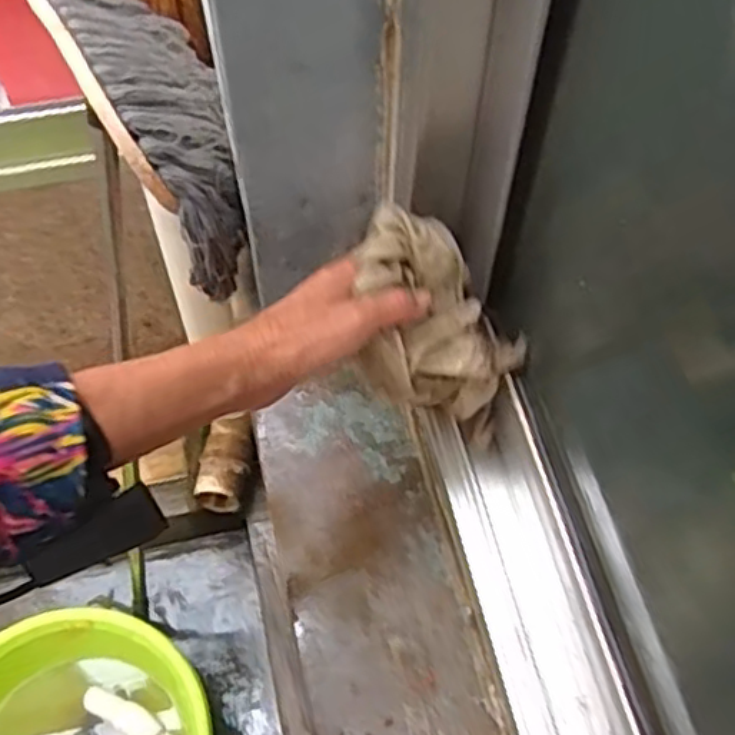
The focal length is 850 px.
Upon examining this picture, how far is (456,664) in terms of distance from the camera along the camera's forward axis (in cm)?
54.3

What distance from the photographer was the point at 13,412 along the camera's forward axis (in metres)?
0.378

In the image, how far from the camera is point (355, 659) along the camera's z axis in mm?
552

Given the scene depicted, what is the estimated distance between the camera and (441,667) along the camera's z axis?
0.543 meters

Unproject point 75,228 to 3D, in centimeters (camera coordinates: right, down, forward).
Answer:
(-37.5, -17.8, 109.5)

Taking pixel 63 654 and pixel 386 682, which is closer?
pixel 386 682

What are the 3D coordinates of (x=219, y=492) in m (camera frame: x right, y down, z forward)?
(-0.232, 0.196, 1.330)

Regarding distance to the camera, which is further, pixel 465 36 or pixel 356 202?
pixel 356 202

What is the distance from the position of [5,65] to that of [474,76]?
4.286ft

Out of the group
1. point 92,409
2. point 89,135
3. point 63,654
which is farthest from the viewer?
point 63,654

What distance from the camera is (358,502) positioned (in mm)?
606

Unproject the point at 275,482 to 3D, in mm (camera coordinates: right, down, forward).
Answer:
(-68, 85, 623)

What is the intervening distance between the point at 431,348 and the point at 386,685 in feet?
0.724

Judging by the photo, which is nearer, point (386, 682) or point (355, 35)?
point (355, 35)

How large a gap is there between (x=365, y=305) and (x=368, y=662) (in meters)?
0.238

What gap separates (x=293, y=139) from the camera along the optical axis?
1.738ft

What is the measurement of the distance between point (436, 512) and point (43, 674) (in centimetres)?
94.1

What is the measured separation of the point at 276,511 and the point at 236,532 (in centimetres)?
89.0

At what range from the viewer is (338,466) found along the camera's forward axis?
2.050 ft

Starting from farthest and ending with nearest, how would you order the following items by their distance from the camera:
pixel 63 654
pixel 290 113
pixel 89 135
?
pixel 63 654 → pixel 89 135 → pixel 290 113

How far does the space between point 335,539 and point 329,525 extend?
0.012 m

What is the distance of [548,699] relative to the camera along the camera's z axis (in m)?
0.505

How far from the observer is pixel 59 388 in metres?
0.395
